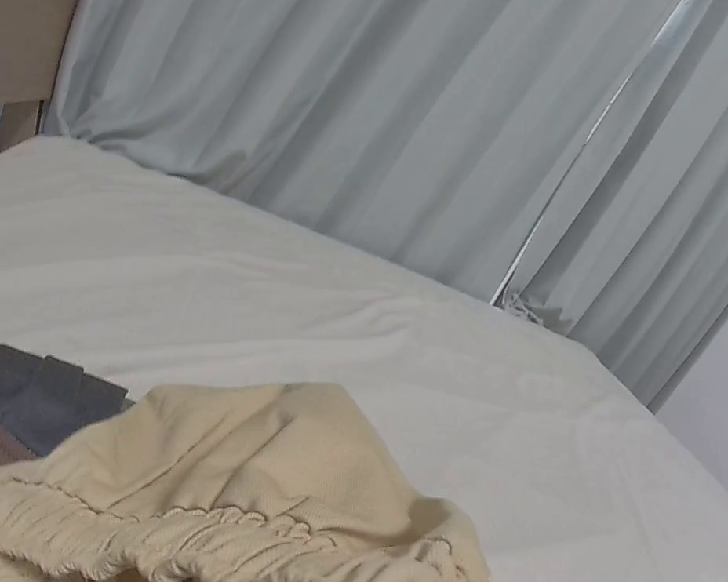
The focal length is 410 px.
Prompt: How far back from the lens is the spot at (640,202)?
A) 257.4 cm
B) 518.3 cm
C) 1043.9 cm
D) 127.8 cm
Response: D

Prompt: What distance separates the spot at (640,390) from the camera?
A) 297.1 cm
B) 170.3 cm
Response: B

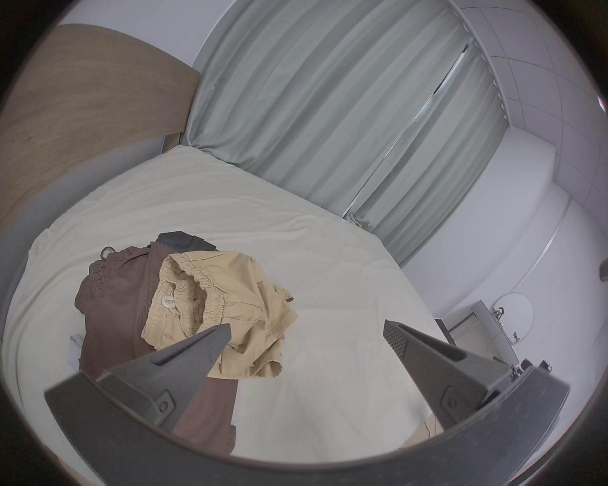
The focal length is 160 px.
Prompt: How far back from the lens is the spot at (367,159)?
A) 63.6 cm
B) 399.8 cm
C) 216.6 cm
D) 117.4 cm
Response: D

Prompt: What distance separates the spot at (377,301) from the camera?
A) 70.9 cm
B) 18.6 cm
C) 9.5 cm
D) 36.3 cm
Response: A

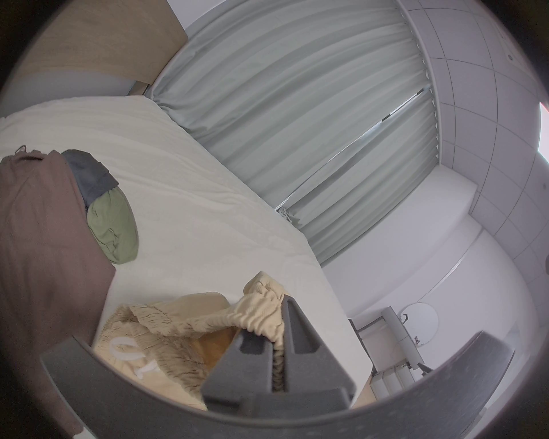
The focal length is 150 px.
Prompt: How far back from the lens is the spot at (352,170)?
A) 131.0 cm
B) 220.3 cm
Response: A

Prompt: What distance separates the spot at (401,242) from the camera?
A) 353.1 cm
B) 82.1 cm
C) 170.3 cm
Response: C

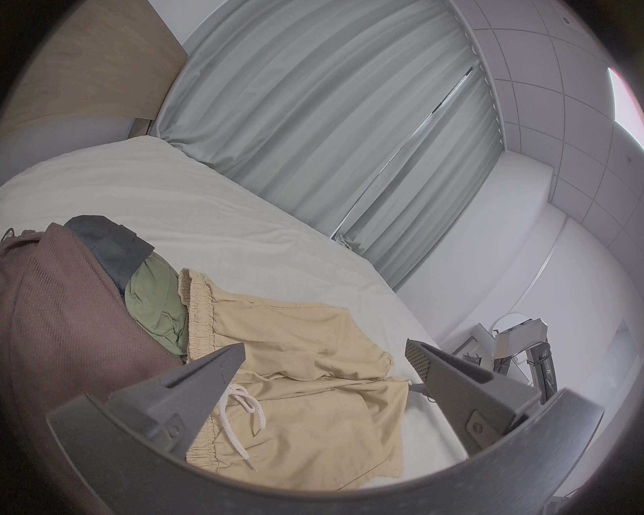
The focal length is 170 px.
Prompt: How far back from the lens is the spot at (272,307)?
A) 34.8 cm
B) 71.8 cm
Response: A

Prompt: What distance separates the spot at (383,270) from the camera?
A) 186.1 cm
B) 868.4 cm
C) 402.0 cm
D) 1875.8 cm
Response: A

